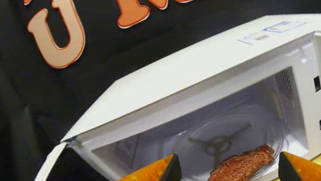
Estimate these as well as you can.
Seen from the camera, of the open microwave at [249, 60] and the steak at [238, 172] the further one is the steak.
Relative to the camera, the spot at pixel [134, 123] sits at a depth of 0.178 m.
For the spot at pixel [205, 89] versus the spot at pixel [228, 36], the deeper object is the spot at pixel [228, 36].
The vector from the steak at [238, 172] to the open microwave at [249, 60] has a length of 0.189 m.
